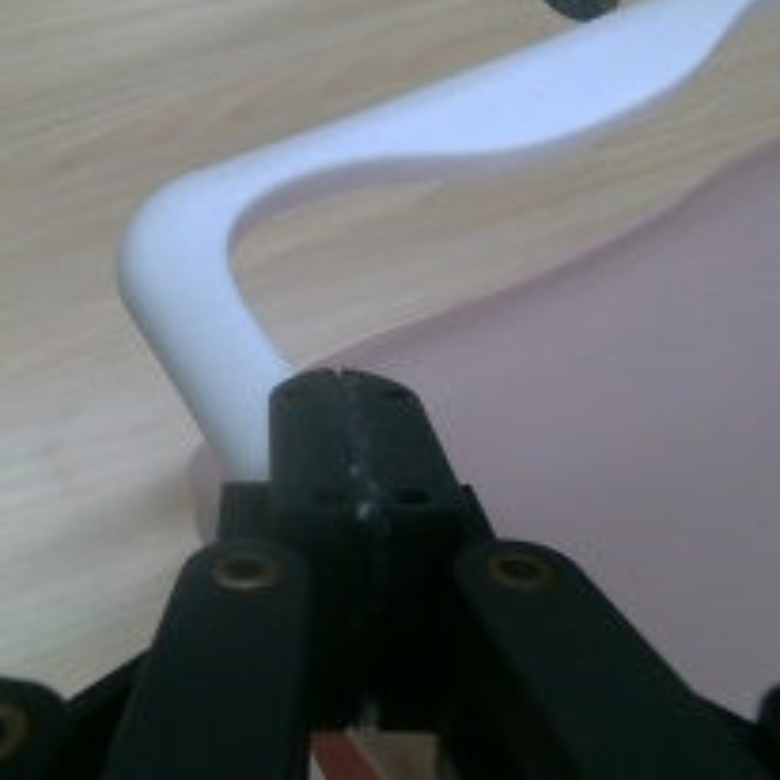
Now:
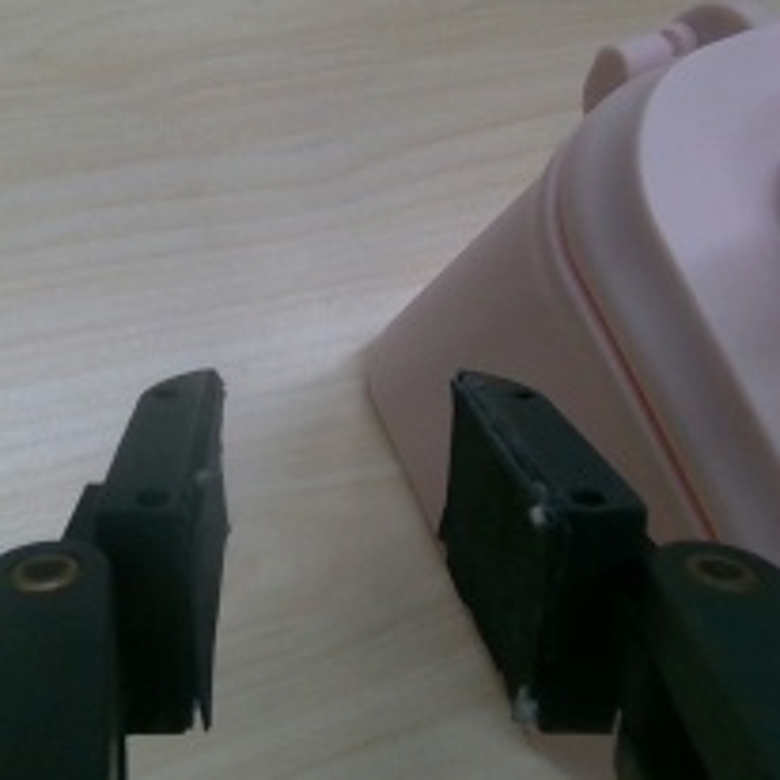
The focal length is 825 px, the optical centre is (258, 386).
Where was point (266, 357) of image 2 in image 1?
[119, 579]
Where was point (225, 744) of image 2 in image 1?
out of view
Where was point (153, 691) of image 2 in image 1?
on the gripper
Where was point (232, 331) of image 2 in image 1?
[90, 561]
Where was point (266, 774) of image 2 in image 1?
out of view
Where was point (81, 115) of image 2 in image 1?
out of view
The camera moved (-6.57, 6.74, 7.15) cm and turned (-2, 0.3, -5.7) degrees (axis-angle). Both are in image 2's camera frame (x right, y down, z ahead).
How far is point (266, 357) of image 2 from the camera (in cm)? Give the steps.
Same point in image 1: (119, 579)
Lens distortion: small
Corrected for the turn = (119, 579) rotated by (2, -0.3, 5.7) degrees = (99, 534)
Parallax in y = 534 - 357 = 177 px
Pixels from centre = 534 - 386 = 148 px
Depth = (focal length · move down - pixels from centre · move ahead) / parallax = (825 · 6.74 - 148 · 7.15) / 177 = (5560.5 - 1058.2) / 177 = 4502.3 / 177 = 25.4 cm
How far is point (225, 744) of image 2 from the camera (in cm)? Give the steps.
Same point in image 1: out of view, so can't triangulate
Depth by eye ≈ 23.1 cm
